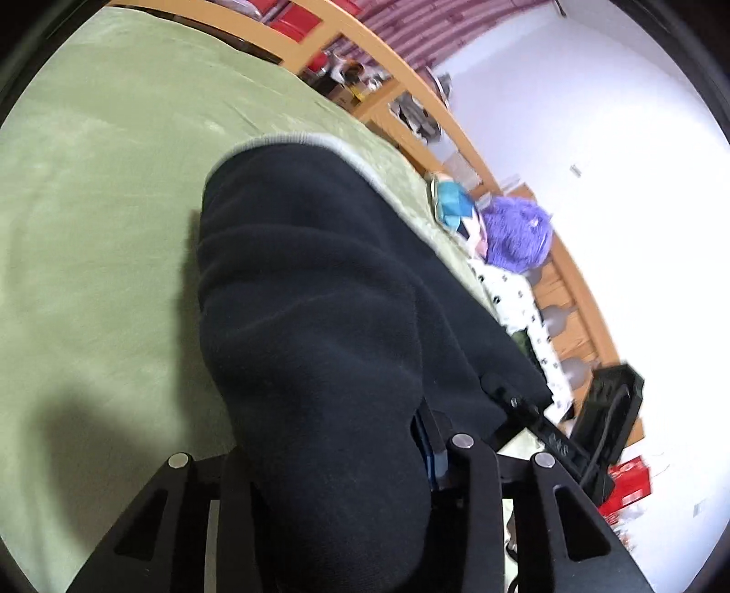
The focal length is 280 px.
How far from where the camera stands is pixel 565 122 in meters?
1.049

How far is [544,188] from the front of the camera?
45.30 inches

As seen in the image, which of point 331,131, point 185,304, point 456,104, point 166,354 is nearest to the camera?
point 166,354

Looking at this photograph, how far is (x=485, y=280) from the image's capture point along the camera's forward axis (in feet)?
2.989

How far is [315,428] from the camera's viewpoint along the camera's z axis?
63mm

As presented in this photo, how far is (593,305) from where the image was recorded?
3.046 ft

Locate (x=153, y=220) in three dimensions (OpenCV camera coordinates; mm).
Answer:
(-162, -76, 166)

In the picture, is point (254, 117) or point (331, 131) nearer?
point (254, 117)

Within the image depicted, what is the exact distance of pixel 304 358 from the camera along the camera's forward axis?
73 millimetres

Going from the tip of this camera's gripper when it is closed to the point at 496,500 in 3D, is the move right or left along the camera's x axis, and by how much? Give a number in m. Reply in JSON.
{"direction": "right", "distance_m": 0.032}

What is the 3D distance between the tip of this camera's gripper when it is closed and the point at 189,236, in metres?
0.179

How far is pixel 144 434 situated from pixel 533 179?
172.1cm

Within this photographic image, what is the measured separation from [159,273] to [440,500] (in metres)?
0.204

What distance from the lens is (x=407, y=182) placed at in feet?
2.546

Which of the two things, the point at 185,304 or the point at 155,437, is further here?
the point at 185,304

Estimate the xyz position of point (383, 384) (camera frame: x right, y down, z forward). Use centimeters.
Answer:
(0.6, 1.9, 7.7)

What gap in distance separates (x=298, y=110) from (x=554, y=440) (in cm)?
66.5

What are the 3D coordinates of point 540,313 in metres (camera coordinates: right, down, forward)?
(0.806, -0.022, 1.084)

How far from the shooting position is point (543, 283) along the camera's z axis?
1.099 meters

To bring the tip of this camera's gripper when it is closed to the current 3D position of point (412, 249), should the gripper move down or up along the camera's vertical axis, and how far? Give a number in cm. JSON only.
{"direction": "up", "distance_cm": 8.4}

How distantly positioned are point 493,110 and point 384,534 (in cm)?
218.1

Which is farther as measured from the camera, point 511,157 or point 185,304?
point 511,157

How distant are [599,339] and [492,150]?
48.68 inches

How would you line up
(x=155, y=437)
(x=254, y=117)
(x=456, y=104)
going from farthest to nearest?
(x=456, y=104) > (x=254, y=117) > (x=155, y=437)

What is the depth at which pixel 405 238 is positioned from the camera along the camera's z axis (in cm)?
19.2

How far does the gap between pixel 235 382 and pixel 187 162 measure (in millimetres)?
259

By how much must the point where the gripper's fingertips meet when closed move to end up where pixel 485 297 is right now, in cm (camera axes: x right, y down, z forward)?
(40.9, -10.3, 73.6)
